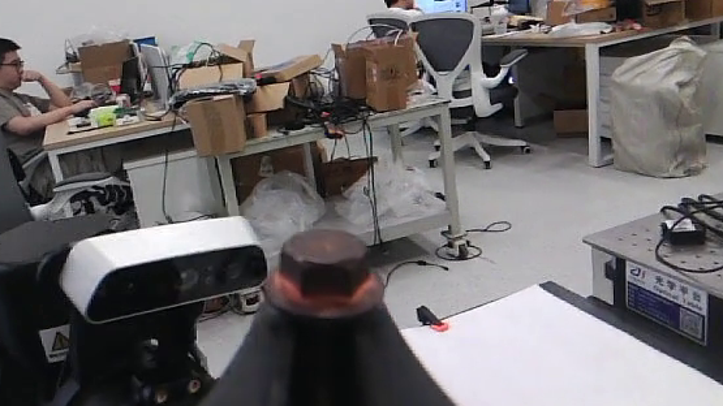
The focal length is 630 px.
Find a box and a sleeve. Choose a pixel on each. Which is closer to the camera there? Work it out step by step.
Box: pixel (216, 119), depth ≈ 221.5 cm
Sleeve: pixel (5, 108), depth ≈ 326.8 cm
Depths: 221.5 < 326.8
Answer: box
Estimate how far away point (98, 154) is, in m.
3.004
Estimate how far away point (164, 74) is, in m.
3.238
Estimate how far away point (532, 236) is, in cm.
284.1
